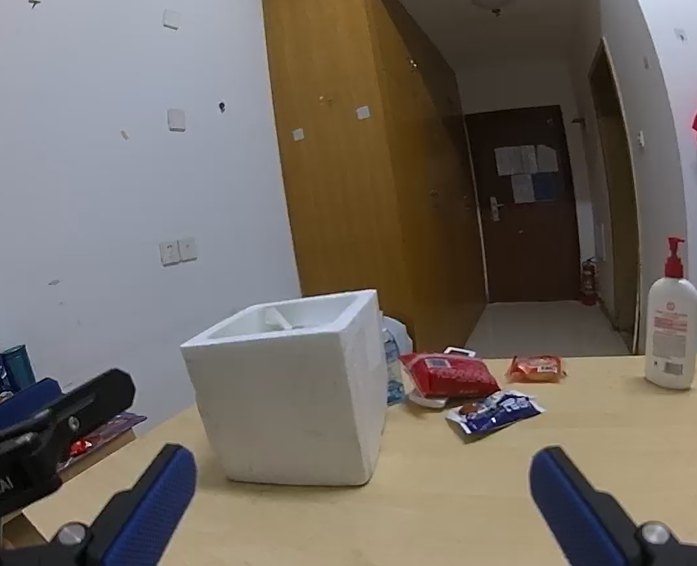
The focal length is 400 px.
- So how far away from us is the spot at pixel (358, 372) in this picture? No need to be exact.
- approx. 354 mm
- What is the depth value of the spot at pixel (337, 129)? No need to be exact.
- approx. 1844 mm
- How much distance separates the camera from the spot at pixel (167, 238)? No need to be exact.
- approx. 1353 mm
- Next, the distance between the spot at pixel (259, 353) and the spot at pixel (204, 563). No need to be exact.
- approx. 195 mm
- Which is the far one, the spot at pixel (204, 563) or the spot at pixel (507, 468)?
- the spot at pixel (507, 468)
